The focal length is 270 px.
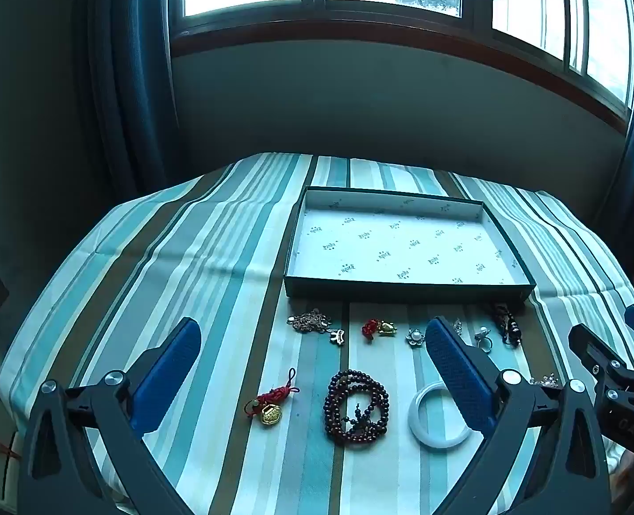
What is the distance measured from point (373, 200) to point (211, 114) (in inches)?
28.58

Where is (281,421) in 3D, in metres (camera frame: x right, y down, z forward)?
(-0.031, 0.147, 0.210)

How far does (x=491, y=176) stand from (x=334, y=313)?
36.09 inches

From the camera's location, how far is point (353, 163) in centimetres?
63.7

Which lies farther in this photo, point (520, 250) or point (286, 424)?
point (520, 250)

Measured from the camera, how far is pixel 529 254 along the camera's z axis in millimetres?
378

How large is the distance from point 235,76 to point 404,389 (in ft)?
3.10

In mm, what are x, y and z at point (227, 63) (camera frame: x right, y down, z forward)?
(-296, -638, 695)

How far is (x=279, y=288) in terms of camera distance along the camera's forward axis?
1.075ft

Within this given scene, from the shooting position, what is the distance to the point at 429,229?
1.377 ft

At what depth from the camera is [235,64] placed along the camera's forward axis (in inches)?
27.45

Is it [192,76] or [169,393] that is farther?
[192,76]

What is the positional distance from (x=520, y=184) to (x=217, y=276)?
111.2 centimetres

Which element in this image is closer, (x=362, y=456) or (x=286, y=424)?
(x=362, y=456)

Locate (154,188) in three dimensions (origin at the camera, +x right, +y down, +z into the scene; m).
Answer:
(-0.535, -0.221, 0.761)

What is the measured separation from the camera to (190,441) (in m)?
0.18

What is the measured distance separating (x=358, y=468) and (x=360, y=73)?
90.9 cm

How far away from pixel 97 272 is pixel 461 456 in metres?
0.53

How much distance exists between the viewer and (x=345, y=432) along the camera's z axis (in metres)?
0.20

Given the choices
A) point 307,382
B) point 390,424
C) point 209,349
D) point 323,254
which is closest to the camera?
point 390,424

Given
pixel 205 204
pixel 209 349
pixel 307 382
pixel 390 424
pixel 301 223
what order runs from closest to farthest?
pixel 390 424, pixel 307 382, pixel 209 349, pixel 301 223, pixel 205 204

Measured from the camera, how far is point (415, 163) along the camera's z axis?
0.87m

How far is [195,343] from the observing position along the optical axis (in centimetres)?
10.6
